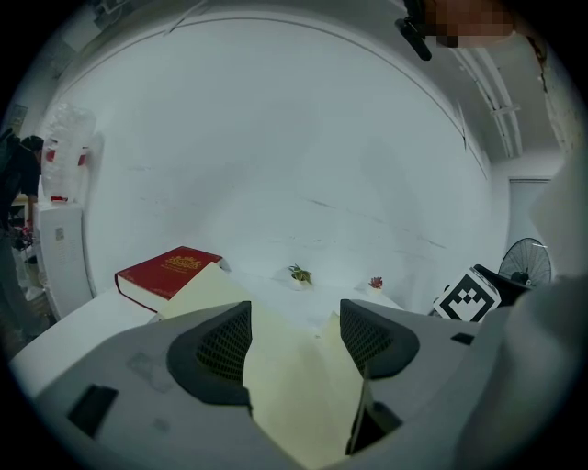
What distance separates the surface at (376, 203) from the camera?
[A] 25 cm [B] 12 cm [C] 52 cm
C
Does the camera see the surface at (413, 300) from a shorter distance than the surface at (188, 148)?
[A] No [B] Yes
A
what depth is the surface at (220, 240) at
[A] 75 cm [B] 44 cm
B
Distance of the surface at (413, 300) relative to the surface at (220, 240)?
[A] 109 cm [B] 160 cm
A
